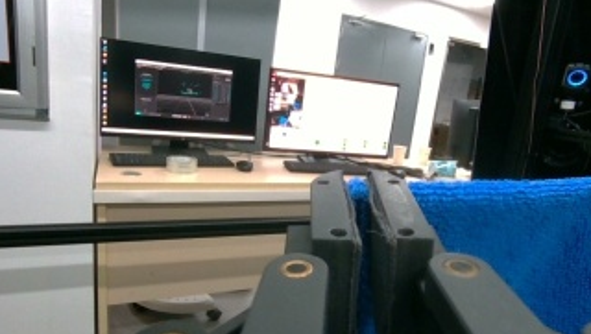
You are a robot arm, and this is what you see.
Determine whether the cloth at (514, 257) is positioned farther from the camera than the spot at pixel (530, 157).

No

